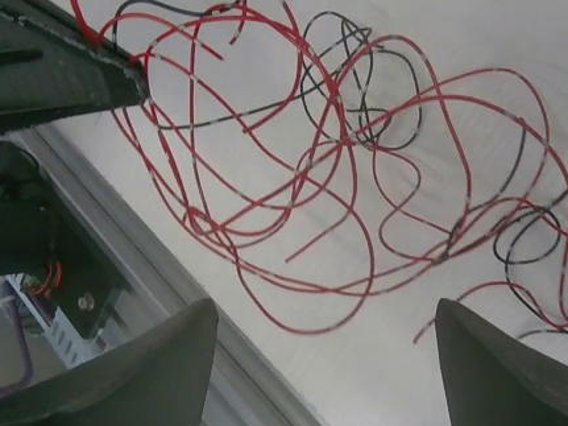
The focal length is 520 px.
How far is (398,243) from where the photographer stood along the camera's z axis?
27.4cm

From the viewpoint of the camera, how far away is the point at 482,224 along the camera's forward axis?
249 mm

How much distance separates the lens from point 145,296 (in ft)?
1.287

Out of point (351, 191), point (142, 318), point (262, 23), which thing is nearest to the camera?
point (351, 191)

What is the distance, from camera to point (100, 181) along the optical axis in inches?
16.49

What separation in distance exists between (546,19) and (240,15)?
0.180 meters

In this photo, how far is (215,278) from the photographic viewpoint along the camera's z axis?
35.0 centimetres

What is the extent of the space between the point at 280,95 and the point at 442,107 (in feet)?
0.331

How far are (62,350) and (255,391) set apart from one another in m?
0.217

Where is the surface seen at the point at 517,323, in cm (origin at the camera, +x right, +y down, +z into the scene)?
(11.5, 5.4, 24.0)

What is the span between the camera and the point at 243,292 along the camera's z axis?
33.7 cm

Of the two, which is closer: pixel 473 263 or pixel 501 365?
pixel 501 365

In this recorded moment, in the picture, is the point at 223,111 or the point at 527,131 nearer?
the point at 527,131

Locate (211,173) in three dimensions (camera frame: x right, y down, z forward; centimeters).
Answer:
(-4.6, -2.6, 34.9)

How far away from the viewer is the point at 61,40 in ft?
0.596

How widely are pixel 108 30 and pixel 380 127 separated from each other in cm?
23.7

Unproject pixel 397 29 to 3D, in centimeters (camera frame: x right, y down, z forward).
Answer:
(6.0, -9.6, 27.4)

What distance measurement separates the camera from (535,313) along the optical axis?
0.235 m

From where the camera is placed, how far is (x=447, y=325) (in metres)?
0.133

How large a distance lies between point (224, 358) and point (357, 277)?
0.393 ft

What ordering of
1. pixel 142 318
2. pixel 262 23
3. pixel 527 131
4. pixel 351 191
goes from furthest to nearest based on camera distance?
pixel 142 318
pixel 262 23
pixel 351 191
pixel 527 131

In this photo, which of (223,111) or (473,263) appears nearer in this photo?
(473,263)

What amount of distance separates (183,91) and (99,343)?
217 mm
